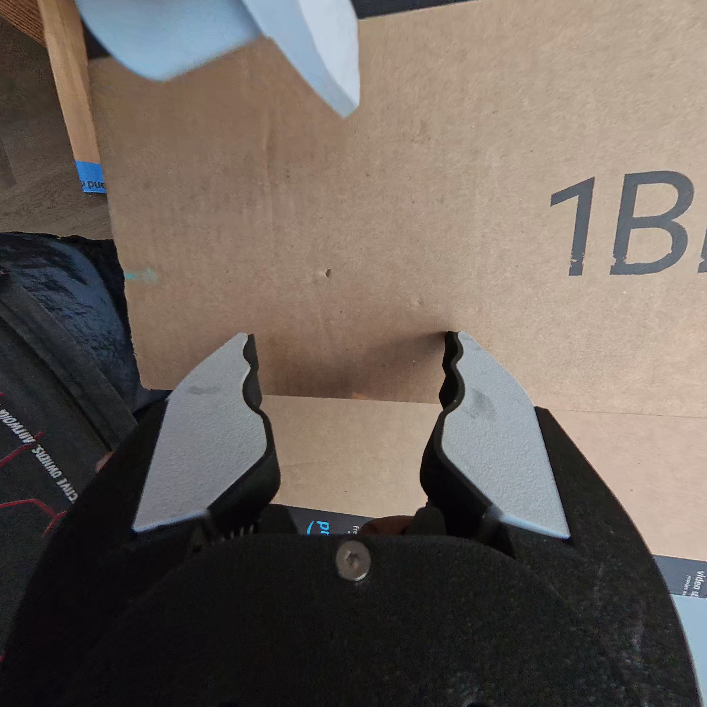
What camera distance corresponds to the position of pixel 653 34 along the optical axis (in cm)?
10.5

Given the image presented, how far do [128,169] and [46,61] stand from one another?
5.153 feet

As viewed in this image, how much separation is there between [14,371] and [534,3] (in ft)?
1.106

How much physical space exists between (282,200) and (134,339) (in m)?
0.124

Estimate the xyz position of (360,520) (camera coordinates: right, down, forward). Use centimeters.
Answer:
(0.8, 17.7, 31.5)

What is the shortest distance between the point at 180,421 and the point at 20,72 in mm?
1810

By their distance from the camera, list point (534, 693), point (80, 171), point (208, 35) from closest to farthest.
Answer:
point (534, 693) → point (208, 35) → point (80, 171)

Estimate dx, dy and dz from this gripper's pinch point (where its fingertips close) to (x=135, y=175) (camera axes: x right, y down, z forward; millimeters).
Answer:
(-114, -84, 12)

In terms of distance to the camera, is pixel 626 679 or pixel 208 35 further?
pixel 208 35

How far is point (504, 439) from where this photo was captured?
0.252ft

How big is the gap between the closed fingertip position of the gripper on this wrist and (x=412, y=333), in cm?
2.9

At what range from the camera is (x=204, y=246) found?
157 millimetres

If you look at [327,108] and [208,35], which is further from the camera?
[327,108]

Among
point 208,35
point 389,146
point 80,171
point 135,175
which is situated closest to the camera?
point 208,35

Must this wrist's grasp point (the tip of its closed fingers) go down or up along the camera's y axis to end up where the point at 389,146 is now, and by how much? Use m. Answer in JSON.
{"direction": "up", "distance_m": 0.081}

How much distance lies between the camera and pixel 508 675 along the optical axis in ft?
0.128

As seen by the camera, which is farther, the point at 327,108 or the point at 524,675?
the point at 327,108

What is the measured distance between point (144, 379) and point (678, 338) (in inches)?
10.70

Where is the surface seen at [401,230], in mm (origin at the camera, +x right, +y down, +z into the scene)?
(22, -56, 136)

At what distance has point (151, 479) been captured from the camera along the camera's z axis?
66 mm

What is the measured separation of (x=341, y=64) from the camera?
0.275 feet

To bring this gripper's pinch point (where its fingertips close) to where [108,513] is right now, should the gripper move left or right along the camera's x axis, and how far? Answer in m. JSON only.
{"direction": "left", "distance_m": 0.048}

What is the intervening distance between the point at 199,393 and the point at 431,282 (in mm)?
106

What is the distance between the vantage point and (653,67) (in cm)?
10.7

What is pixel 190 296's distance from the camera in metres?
0.165

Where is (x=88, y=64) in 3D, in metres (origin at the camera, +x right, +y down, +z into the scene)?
(-0.134, -0.146, 0.150)

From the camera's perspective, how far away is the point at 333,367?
0.513ft
